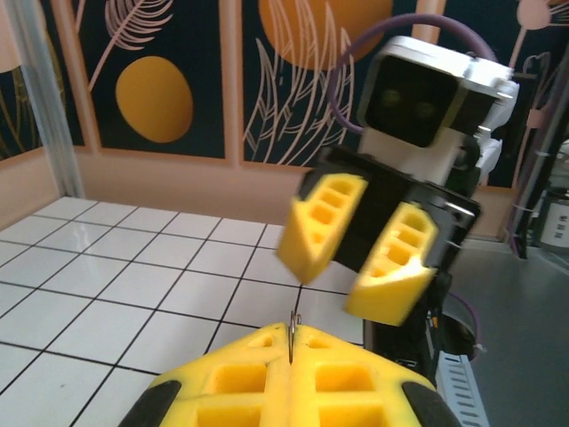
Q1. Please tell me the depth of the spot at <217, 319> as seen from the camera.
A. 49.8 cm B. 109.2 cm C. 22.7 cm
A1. A

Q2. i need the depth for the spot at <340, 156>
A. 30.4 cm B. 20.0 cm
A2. B

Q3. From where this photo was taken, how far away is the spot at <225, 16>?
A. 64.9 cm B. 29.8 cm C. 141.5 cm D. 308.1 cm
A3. A

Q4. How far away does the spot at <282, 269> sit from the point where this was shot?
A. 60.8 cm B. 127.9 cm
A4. A

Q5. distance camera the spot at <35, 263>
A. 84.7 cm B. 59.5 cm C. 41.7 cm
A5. B

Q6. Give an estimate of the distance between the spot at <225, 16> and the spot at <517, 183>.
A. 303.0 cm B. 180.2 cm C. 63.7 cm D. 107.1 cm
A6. C

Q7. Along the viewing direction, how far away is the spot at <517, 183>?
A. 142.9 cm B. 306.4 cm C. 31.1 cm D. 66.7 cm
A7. D

